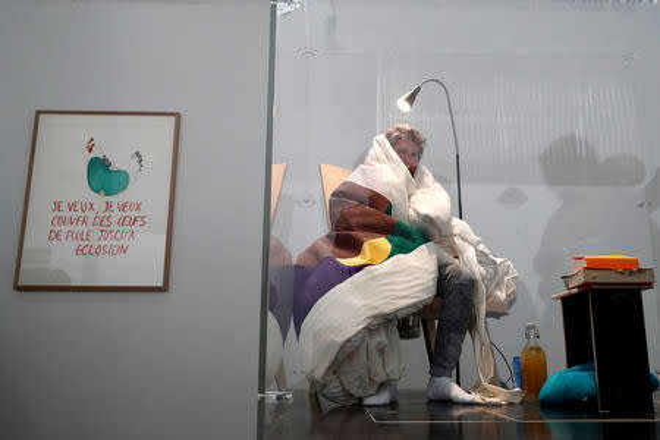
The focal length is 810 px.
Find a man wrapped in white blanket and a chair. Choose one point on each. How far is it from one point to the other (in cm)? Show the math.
Man wrapped in white blanket: at (451, 277), depth ≈ 361.8 cm
Chair: at (426, 311), depth ≈ 371.2 cm
Offset in the image plane ≈ 18.9 cm
Depth offset = 371.2 − 361.8 = 9.4 cm
Straight-line distance = √(offset in the image plane² + depth offset²) = √(18.9² + 9.4²) = 21.1 cm
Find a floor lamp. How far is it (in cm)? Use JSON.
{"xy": [408, 107], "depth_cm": 380.5}
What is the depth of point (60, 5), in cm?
474.6
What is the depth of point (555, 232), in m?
3.741
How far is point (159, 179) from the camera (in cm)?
445.6
